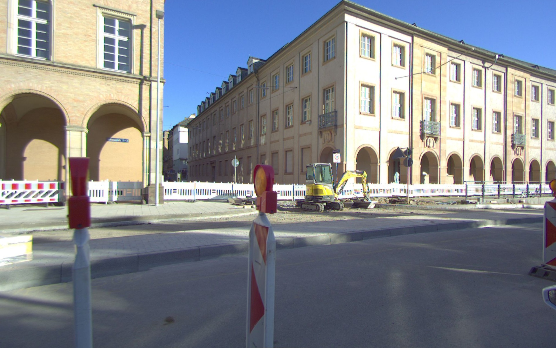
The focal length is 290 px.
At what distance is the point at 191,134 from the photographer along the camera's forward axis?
62.4 metres

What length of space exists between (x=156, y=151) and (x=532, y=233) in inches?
568

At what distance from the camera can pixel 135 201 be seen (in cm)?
1392

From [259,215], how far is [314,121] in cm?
1332

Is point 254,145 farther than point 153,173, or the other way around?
point 254,145

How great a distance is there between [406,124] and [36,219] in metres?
23.7

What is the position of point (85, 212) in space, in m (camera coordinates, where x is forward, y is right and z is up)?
(10.44, -7.13, -1.28)

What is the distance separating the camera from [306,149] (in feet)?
80.3

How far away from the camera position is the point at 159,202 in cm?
1376

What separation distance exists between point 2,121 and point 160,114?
24.8ft

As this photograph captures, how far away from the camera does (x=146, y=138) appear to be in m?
14.0

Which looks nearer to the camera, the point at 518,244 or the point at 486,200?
the point at 518,244

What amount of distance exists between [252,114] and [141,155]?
67.9 feet

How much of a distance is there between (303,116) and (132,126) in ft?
45.5

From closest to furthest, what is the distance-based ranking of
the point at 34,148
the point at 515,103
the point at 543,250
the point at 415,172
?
the point at 543,250, the point at 34,148, the point at 415,172, the point at 515,103

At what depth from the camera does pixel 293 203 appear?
17.6 metres

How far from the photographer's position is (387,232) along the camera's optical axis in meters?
7.54

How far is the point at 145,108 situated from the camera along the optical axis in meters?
13.9

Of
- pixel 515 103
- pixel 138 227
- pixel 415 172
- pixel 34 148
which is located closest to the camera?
pixel 138 227

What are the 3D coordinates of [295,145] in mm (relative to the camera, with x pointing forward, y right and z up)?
(25507, 1375, 2618)

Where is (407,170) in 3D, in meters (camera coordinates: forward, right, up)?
(23.45, 10.43, 0.42)

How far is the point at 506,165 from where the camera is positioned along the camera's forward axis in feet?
98.1

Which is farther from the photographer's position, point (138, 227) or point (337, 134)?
point (337, 134)
